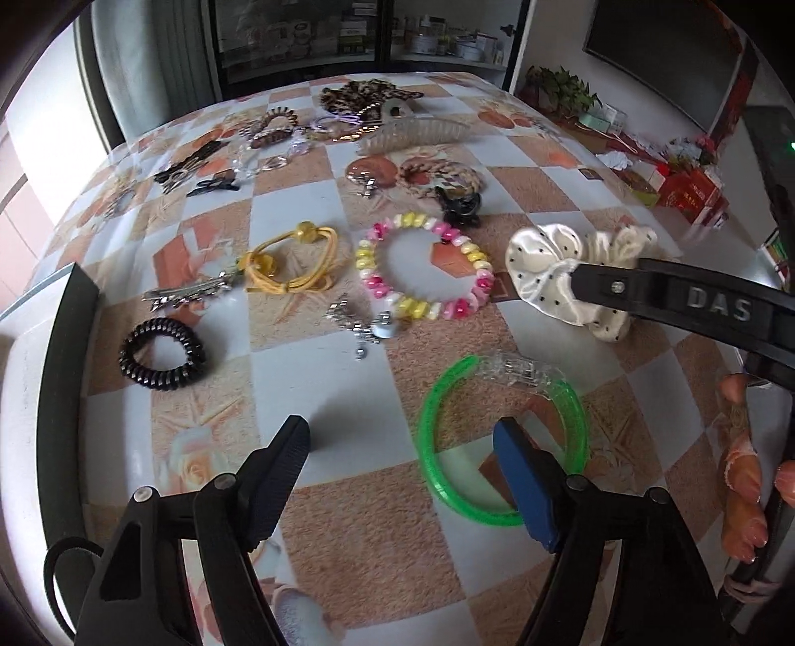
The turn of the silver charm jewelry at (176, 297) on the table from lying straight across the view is 10 degrees.
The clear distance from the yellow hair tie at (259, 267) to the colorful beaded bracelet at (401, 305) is 1 centimeter.
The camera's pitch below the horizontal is 59 degrees.
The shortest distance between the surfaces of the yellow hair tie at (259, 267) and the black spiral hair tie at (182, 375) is 4 centimeters.
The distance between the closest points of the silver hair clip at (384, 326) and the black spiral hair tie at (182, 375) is 6 centimeters.
